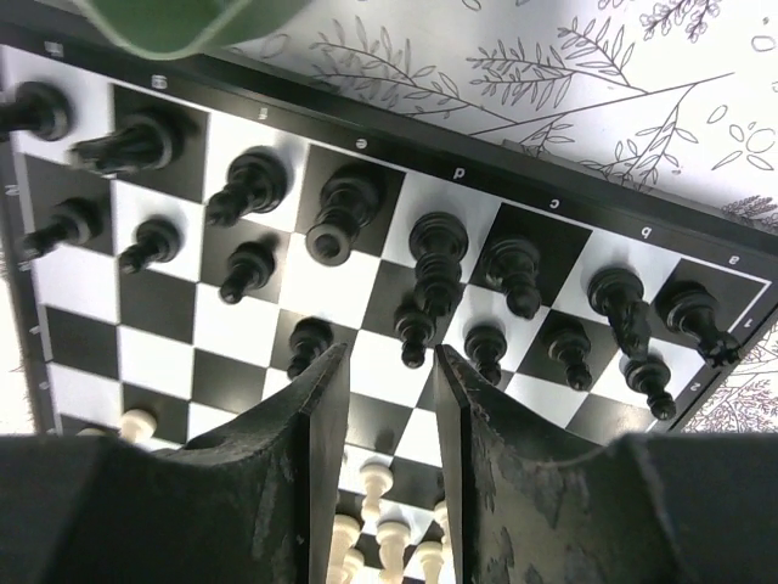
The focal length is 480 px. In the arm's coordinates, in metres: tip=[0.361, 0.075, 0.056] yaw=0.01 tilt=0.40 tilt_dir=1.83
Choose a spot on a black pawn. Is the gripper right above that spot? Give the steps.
Black pawn: pixel (412, 331)
Going straight down, the gripper lands at: (396, 317)
Offset right in the picture ≈ 0.006 m
Offset up in the picture ≈ -0.003 m
Picture right, in the arm's axes = (cos(yaw), sin(yaw)) = (cos(0.01), sin(0.01)) = (1.000, 0.010)
Picture up, in the arm's axes = (-sin(yaw), cos(yaw)) = (-0.010, 1.000)
Move = offset right × picture right + offset up × picture up = 0.006 × (1.000, 0.010) + (-0.003) × (-0.010, 1.000) = (0.006, -0.003) m
Goal = tip + move = (0.361, 0.075) + (0.006, -0.003) = (0.367, 0.072) m
Length of the move = √(0.006² + (-0.003)²) = 0.007 m
Lined up (within 0.02 m)? 0.007 < 0.02, so yes
